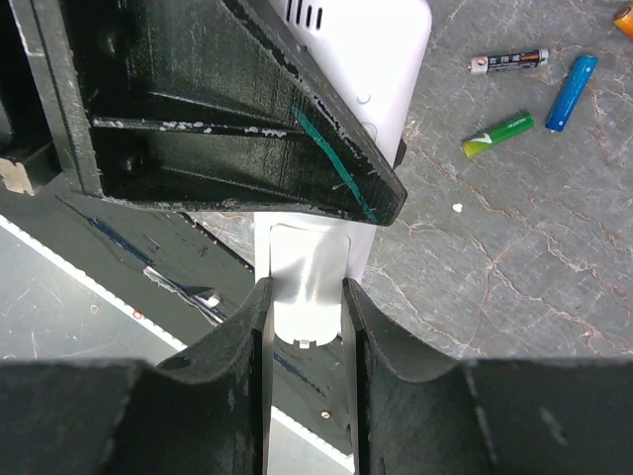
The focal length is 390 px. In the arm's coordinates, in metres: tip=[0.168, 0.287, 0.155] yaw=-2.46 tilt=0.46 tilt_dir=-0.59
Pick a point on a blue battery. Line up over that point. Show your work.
Blue battery: at (586, 63)
Going straight down, the gripper lands at: (308, 285)
Error right in the image ≈ 0.142 m
Error up in the image ≈ 0.075 m
Image right, in the arm's axes = (cos(yaw), sin(yaw)) = (cos(-2.46), sin(-2.46)) = (-0.777, -0.630)
Image up, in the arm's axes = (-sin(yaw), cos(yaw)) = (0.630, -0.777)
Move = error right × image right + error up × image up = 0.142 × (-0.777, -0.630) + 0.075 × (0.630, -0.777) = (-0.063, -0.148) m
Target = tip + move = (0.168, 0.287) + (-0.063, -0.148) = (0.105, 0.139) m
Length of the move = √((-0.063)² + (-0.148)²) = 0.161 m
Lined up already (within 0.02 m)? 0.161 ≥ 0.02, so no
